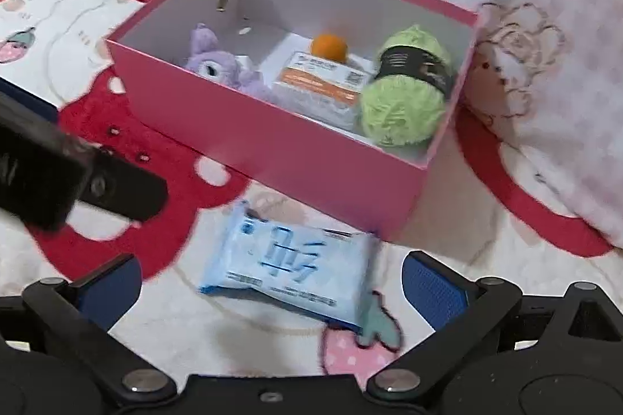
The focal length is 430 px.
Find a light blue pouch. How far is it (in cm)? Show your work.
Pixel: (311, 269)
Edges: (218, 245), (368, 282)
Apparent span = sqrt((368 - 218)**2 + (282 - 245)**2) = 154 px
Actual span ~ 11.8 cm
Distance = focal length * actual span / apparent span = 430 * 11.8 / 154 = 32.9 cm
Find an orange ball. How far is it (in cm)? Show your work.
Pixel: (330, 47)
Edges: (311, 41), (348, 51)
Apparent span = sqrt((348 - 311)**2 + (51 - 41)**2) = 38 px
Actual span ~ 4.0 cm
Distance = focal length * actual span / apparent span = 430 * 4.0 / 38 = 45.3 cm
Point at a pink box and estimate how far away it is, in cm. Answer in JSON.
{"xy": [266, 3], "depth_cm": 48.2}
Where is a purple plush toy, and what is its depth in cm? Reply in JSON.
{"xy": [215, 64], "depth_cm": 39.1}
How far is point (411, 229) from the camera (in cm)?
34.2
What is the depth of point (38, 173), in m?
0.099
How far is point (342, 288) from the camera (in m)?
0.300
